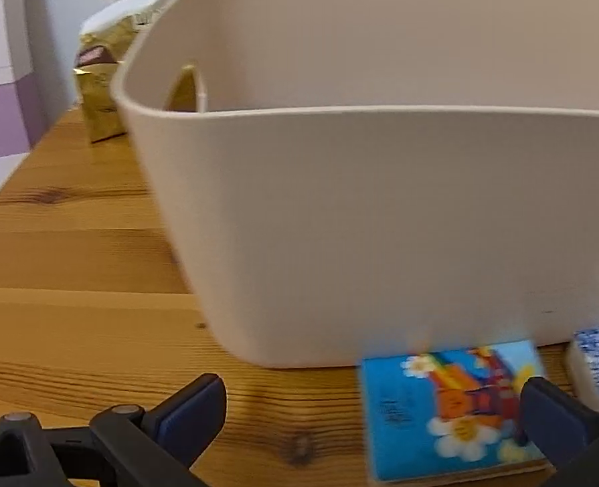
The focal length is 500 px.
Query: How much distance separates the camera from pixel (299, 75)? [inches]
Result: Roughly 11.6 inches
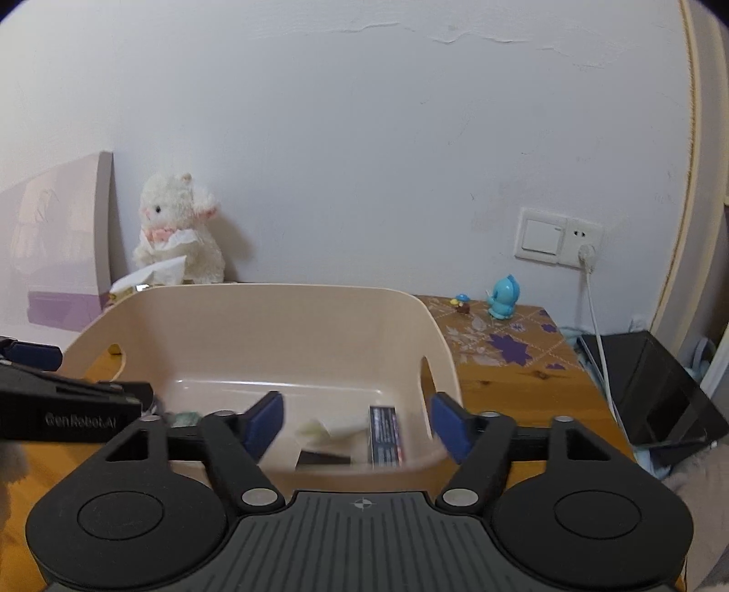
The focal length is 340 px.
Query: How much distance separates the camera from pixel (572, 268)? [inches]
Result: Roughly 20.8 inches
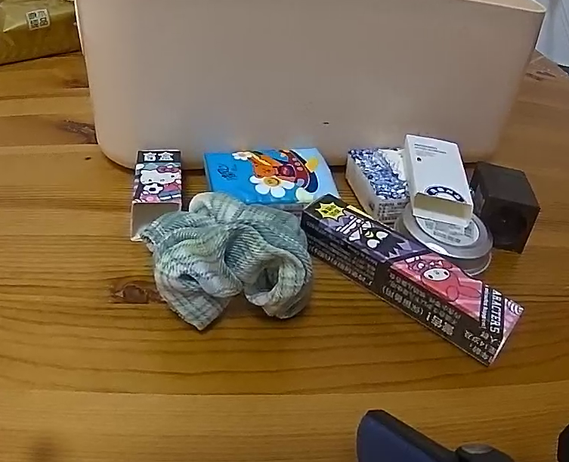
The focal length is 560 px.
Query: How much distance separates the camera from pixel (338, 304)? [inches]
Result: Roughly 10.0 inches
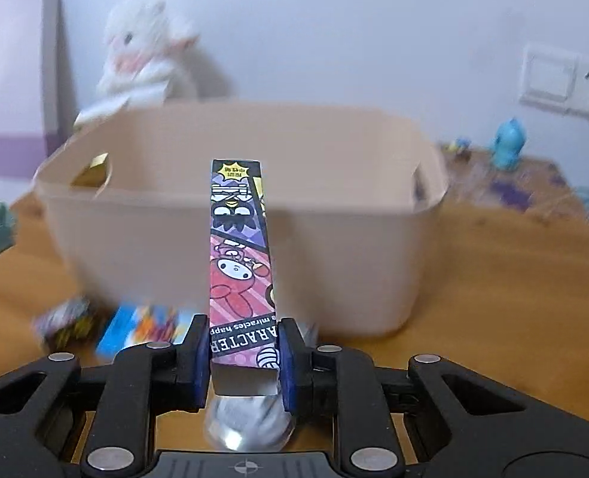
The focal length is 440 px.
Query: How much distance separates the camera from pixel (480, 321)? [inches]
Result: Roughly 13.3 inches
